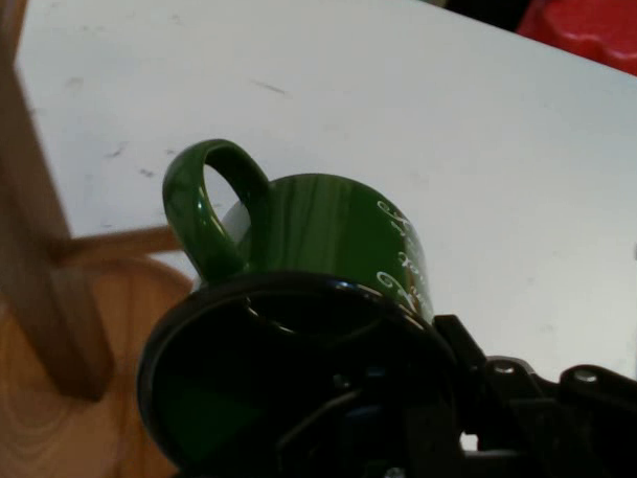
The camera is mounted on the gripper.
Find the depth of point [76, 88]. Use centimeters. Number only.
46.8
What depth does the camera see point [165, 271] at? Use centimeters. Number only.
38.4
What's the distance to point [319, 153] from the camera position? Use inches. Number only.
18.2
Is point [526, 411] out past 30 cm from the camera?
No.
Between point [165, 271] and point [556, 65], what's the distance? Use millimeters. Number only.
388
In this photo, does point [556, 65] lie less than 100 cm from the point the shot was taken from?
Yes.
